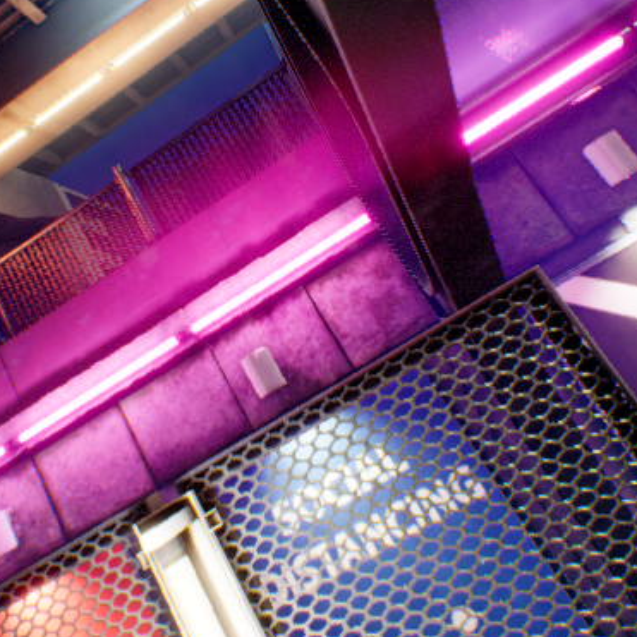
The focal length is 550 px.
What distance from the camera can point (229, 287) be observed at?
563cm

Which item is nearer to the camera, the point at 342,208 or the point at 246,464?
the point at 246,464

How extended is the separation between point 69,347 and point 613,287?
18.3 ft

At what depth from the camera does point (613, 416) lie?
1.50 meters

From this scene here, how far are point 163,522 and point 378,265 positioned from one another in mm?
4322

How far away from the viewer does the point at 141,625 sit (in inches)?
228

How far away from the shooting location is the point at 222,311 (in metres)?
5.51

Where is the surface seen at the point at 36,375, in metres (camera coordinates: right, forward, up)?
(-3.27, 6.19, -0.64)

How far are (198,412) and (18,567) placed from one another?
2.70 m

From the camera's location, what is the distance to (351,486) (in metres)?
5.49

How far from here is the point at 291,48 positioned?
110 inches

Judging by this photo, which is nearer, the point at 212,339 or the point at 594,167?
the point at 594,167

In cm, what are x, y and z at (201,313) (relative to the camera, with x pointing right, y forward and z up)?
(-124, 567, 8)

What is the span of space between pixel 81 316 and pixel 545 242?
16.2ft

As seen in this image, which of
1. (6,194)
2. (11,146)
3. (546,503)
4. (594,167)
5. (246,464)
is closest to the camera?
(246,464)

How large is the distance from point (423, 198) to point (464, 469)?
12.2 ft

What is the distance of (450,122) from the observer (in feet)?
6.29

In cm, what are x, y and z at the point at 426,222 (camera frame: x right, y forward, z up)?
(45, 235, 42)

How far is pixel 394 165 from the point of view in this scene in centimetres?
197

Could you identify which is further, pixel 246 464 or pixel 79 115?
pixel 79 115

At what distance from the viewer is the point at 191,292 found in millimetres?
5918

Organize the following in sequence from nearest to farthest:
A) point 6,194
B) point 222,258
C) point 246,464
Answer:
point 246,464
point 222,258
point 6,194

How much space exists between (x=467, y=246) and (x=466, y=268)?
0.16 meters
